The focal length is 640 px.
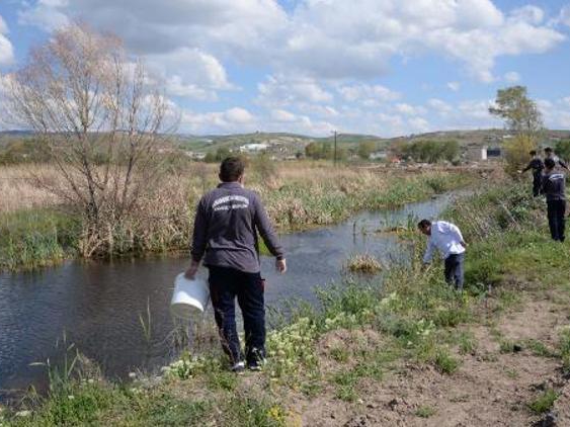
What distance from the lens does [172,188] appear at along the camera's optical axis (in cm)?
1736

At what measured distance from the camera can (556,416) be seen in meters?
4.67

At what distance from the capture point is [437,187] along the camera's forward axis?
4077 centimetres

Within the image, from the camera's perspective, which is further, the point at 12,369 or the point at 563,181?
the point at 563,181

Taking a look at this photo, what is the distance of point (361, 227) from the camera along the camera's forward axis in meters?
22.3

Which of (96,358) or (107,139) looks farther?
(107,139)

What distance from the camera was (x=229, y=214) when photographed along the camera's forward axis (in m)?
5.98

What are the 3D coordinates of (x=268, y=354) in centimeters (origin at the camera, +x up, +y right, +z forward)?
(-140, -16, 633)

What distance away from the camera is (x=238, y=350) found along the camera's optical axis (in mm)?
6118

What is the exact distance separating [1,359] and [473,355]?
6.03 meters

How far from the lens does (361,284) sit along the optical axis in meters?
11.6

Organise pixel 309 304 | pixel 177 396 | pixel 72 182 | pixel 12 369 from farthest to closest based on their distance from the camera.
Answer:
pixel 72 182 → pixel 309 304 → pixel 12 369 → pixel 177 396

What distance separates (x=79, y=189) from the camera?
657 inches

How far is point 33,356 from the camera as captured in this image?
28.4 ft

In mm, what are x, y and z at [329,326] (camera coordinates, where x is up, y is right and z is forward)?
(-1322, 522, 7446)

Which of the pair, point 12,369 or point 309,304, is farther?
point 309,304

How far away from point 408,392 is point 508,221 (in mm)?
11211

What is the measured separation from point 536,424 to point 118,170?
538 inches

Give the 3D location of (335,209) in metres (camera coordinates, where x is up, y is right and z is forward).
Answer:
(0.14, 2.04, 25.58)

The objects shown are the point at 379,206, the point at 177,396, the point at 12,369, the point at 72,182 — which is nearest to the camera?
the point at 177,396

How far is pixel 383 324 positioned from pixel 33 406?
3910 millimetres

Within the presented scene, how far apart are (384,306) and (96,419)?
165 inches

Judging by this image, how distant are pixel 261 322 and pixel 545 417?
105 inches
